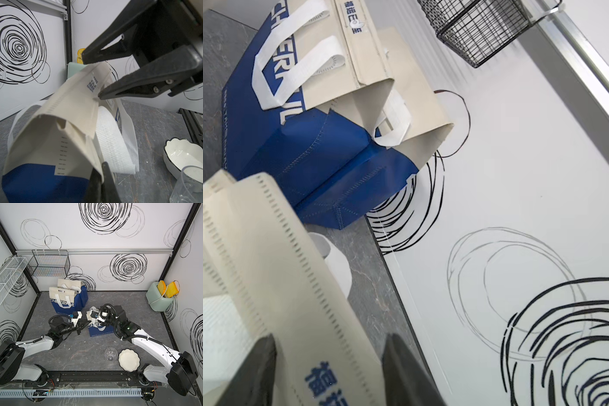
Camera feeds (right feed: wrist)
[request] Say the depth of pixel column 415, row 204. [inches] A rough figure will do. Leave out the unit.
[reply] 24
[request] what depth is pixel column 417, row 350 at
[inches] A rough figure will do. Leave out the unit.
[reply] 23
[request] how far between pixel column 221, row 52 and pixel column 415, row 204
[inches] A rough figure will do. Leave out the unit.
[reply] 18
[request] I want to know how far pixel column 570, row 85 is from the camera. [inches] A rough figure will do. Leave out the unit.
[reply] 19
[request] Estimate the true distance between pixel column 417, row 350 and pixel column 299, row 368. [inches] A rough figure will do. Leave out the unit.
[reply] 20
